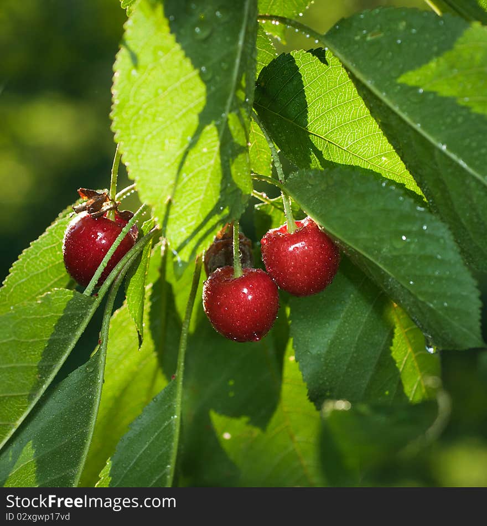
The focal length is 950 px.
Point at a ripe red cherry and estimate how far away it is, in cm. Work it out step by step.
Pixel: (300, 258)
Endpoints: (262, 237), (334, 276)
Size in pixels = sqrt((334 - 262)^2 + (276 - 237)^2) = 82 px
Real size ≈ 2.0 cm
Distance = focal length * real size / size in pixels = 950 * 2.0 / 82 = 23.2 cm
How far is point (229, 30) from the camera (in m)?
0.202
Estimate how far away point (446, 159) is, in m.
0.207
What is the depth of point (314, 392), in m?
0.254
